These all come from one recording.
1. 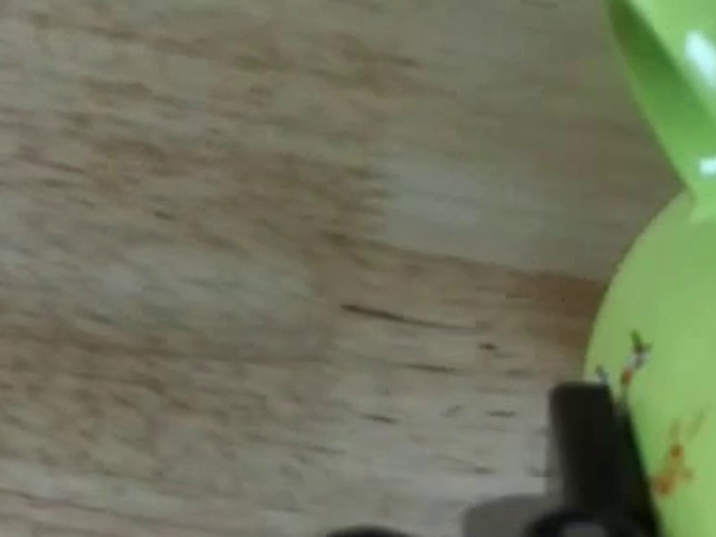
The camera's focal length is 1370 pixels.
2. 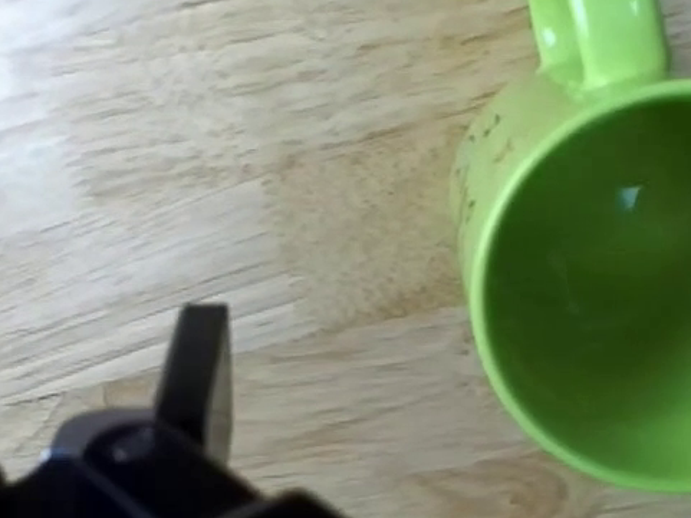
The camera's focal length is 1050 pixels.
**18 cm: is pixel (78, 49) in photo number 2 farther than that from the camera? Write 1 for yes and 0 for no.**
1

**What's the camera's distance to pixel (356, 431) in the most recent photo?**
32.5 cm from the camera.

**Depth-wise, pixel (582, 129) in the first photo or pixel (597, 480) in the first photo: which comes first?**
Pixel (597, 480) in the first photo.

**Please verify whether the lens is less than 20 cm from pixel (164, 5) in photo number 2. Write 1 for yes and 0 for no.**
0

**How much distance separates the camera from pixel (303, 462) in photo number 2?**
It's about 32.9 cm away.

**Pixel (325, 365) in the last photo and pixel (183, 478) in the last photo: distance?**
About 21.0 cm, straight-line.

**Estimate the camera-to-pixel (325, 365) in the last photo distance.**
31.9 cm from the camera.

